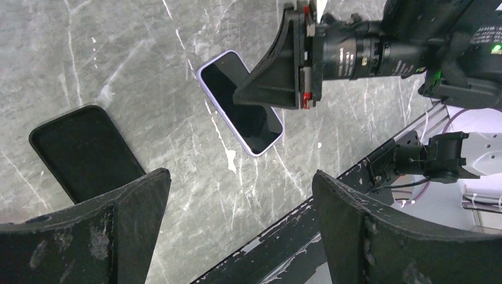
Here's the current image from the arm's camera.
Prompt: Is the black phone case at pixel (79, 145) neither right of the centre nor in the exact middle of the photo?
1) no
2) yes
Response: 2

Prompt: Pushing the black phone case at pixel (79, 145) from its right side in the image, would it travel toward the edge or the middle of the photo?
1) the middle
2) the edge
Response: 2

